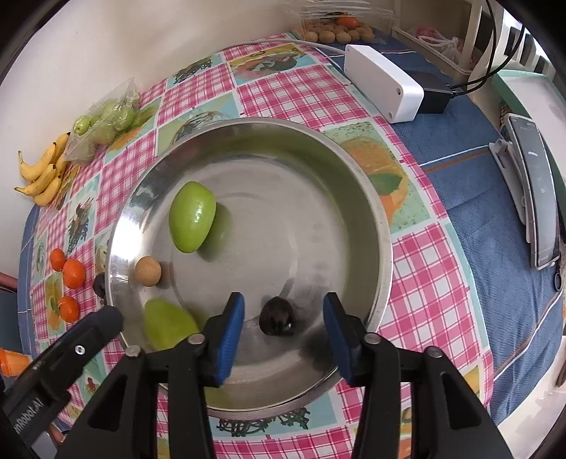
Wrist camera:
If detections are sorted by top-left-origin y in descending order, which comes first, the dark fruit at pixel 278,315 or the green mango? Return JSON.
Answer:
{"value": "the dark fruit"}
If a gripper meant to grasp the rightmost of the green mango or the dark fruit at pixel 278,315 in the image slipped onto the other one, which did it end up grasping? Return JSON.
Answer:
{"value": "the green mango"}
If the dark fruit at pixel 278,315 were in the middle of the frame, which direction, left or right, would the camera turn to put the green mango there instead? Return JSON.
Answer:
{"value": "left"}
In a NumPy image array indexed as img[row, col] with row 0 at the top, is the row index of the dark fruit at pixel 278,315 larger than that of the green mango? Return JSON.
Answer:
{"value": "yes"}
